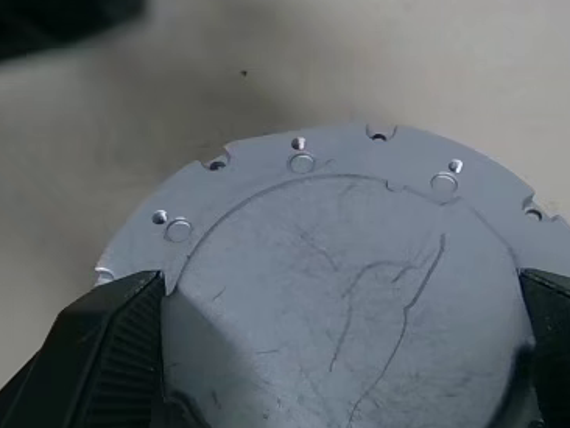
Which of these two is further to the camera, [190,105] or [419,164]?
[190,105]

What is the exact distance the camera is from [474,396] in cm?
8.8

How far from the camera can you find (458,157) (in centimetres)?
11.5

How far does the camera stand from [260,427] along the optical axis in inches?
3.40

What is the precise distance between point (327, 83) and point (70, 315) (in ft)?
0.38

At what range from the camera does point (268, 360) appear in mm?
92

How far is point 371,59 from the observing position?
0.18 meters

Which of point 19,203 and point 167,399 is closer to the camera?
point 167,399

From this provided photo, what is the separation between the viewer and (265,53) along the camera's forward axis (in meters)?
0.18

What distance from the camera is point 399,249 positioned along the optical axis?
10.0 centimetres

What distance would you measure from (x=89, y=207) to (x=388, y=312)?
9.2 cm

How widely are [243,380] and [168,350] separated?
0.01m

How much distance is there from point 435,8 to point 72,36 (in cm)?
11.8

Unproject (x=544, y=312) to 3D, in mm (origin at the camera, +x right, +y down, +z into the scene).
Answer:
(37, 14, 89)

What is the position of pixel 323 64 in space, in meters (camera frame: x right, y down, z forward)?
(0.011, -0.043, 0.180)

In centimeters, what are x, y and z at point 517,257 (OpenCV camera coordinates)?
(3.8, 0.7, 10.2)

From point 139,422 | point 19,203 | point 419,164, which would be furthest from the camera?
point 19,203

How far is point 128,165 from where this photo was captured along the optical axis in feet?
0.54

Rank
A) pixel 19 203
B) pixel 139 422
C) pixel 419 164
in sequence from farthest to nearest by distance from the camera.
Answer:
pixel 19 203
pixel 419 164
pixel 139 422

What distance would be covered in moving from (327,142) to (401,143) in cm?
1.4

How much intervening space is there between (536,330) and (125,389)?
2.34 inches

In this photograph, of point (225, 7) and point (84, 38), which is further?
point (225, 7)

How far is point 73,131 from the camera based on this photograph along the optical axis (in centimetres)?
16.9
